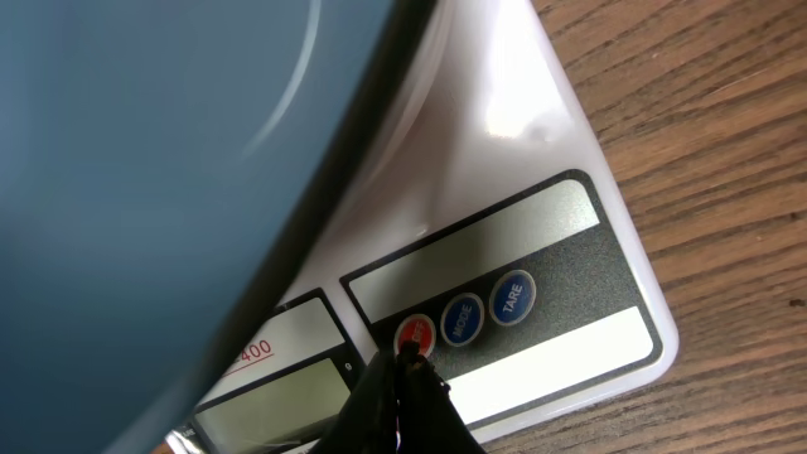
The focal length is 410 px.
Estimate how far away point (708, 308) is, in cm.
11.5
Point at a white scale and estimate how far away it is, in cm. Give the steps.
Pixel: (477, 257)
Edge pixels: (339, 207), (637, 386)
Size in the image = √((637 − 339)² + (386 − 207)²) = 348 px
Physical size ≈ 9.1 cm
Depth = focal length × physical size / size in the image = 410 × 9.1 / 348 = 10.7 cm
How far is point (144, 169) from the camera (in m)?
0.119
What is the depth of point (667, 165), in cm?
11.3
